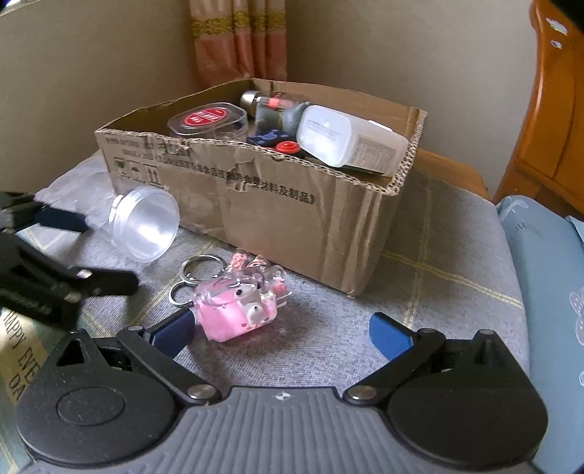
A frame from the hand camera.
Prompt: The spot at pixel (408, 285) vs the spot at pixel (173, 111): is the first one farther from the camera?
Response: no

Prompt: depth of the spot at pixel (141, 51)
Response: 0.463 m

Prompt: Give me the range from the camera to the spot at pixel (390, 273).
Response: 0.180 m

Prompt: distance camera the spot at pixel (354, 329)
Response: 0.150 m

